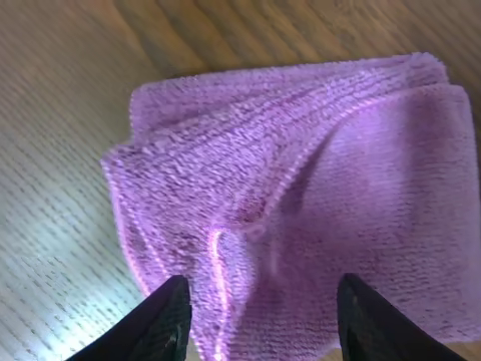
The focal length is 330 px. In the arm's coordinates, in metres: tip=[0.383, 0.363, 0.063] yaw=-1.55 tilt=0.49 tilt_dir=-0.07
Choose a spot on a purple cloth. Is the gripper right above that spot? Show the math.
Purple cloth: pixel (293, 174)
Where the gripper would land: (255, 276)
Error right in the picture ≈ 0.014 m
Error up in the picture ≈ 0.038 m
Picture right, in the arm's axes = (cos(yaw), sin(yaw)) = (cos(-1.55), sin(-1.55)) = (0.021, -1.000)
Picture up, in the arm's axes = (-sin(yaw), cos(yaw)) = (1.000, 0.021)
Move = error right · picture right + error up · picture up = 0.014 · (0.021, -1.000) + 0.038 · (1.000, 0.021) = (0.038, -0.013) m
Goal = tip + move = (0.383, 0.363) + (0.038, -0.013) = (0.421, 0.350) m
Distance to move = √(0.038² + (-0.013)²) = 0.040 m
Lined up (within 0.02 m)? 0.040 ≥ 0.02, so no
